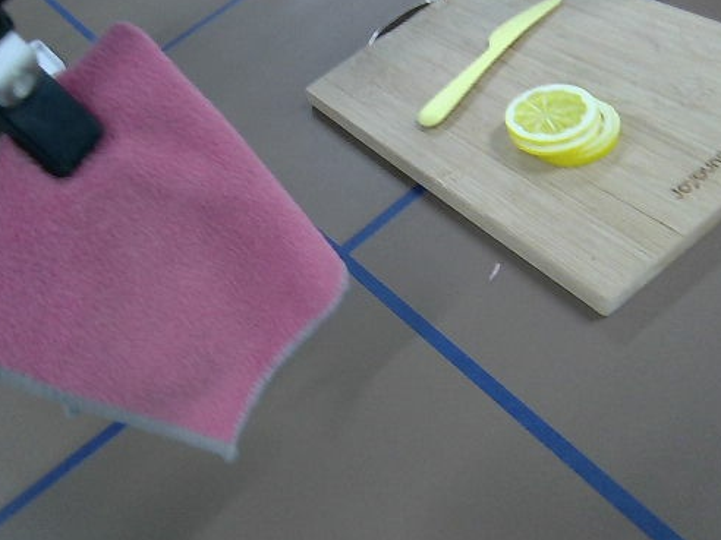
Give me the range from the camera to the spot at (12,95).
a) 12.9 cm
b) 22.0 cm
b
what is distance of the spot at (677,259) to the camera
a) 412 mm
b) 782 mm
a
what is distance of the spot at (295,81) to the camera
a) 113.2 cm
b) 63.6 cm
b
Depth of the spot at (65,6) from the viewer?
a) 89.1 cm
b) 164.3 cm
a
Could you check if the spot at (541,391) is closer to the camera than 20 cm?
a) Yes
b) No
b
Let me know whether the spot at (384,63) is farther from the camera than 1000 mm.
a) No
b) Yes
a
